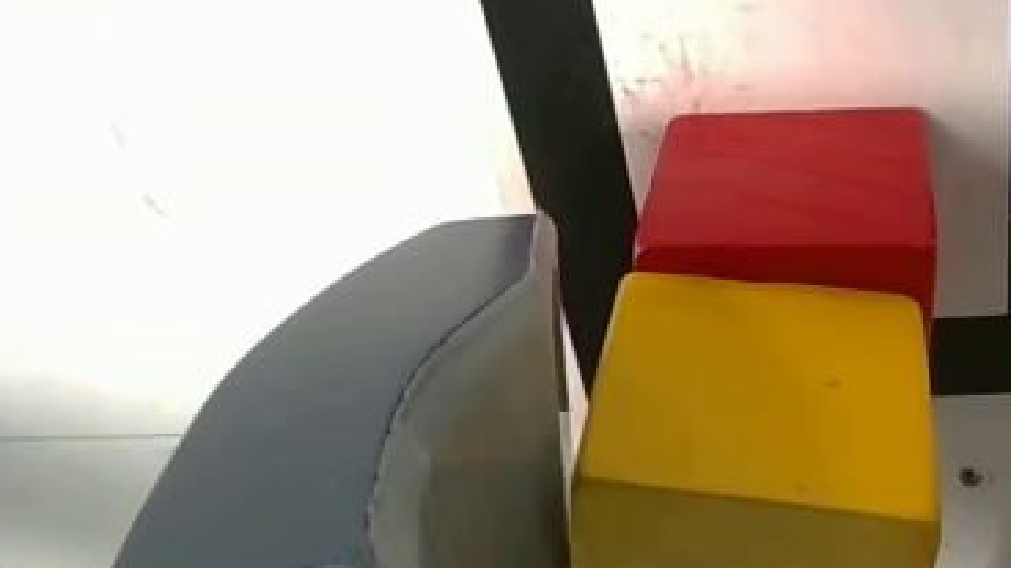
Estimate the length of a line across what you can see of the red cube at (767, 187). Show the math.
Real span ≈ 4.1 cm
Endpoints: (656, 167), (937, 219)
Apparent span = sqrt((937 - 656)^2 + (219 - 167)^2) = 286 px
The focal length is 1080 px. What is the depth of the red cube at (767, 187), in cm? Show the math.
Distance = focal length * real span / apparent span = 1080 * 4.1 / 286 = 15.5 cm
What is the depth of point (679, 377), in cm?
13.0
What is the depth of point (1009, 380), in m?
0.20
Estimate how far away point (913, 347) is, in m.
0.13
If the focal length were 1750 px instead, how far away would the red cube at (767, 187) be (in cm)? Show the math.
Distance = focal length * real span / apparent span = 1750 * 4.1 / 286 = 25.1 cm
